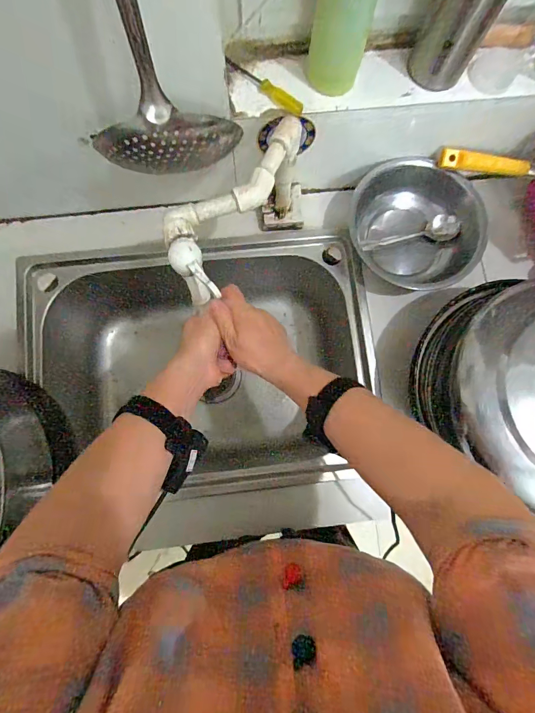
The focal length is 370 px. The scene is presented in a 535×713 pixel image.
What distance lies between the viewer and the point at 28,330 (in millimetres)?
562

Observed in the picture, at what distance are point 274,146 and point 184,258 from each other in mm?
188

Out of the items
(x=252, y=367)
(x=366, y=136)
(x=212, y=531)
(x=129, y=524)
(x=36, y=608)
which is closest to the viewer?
(x=36, y=608)

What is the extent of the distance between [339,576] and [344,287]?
41.3 centimetres

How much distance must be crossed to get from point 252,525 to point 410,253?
49.3 cm

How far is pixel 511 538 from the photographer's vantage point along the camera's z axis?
21.6 centimetres

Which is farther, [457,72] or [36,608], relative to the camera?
[457,72]

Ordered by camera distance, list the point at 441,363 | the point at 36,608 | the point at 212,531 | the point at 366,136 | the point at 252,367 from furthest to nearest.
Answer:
1. the point at 366,136
2. the point at 212,531
3. the point at 441,363
4. the point at 252,367
5. the point at 36,608

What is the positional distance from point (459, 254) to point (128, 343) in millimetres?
630

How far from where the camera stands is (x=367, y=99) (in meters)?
0.468

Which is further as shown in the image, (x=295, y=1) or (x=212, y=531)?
(x=212, y=531)

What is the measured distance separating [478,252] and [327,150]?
30.7cm

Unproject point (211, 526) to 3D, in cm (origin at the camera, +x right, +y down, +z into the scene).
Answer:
(-8.5, 25.7, 55.4)

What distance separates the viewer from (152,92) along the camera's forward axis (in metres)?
0.339

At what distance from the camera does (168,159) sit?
40.5 centimetres

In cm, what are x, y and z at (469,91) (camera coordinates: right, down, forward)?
(26.6, -34.9, 48.2)

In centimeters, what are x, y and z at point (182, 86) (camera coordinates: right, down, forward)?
(-9.6, -30.3, 41.2)

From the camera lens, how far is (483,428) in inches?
16.40

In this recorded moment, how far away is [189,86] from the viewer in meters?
0.415

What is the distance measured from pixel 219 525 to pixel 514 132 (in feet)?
2.505

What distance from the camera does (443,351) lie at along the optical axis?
0.477 meters

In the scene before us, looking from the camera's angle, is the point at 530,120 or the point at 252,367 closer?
the point at 252,367

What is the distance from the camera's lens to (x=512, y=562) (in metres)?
0.207
